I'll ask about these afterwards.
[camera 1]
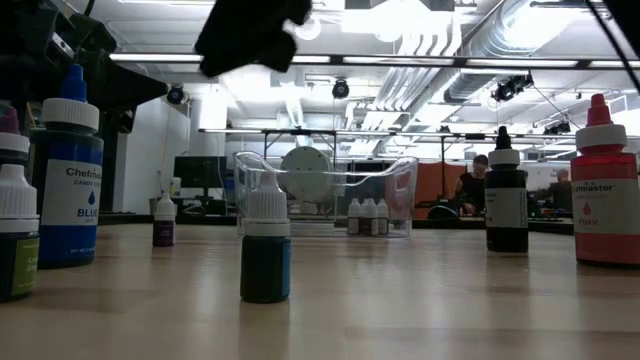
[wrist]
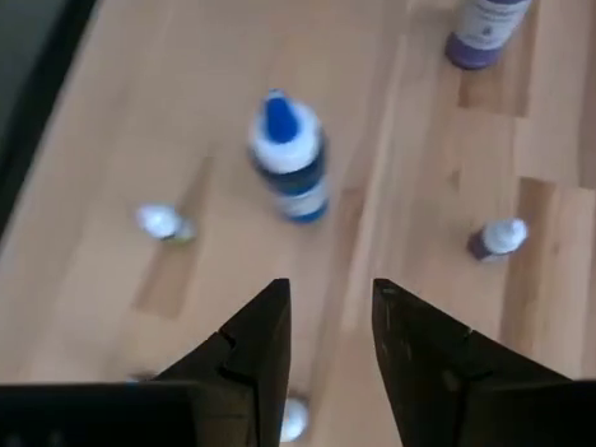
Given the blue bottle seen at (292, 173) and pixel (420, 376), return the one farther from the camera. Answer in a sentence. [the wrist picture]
The blue bottle seen at (292, 173) is the more distant one.
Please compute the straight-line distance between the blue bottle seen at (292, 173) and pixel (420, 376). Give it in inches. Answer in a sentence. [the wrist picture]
They're about 4.6 inches apart.
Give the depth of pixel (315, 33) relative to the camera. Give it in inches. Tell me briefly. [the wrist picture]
Looks like 11.3 inches.
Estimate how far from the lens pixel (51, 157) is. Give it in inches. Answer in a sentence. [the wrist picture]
It's 11.1 inches away.
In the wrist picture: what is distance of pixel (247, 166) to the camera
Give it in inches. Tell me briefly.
10.5 inches.
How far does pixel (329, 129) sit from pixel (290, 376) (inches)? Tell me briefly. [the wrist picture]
Roughly 6.1 inches.
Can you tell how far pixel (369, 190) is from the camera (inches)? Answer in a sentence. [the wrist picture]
That's 10.1 inches.
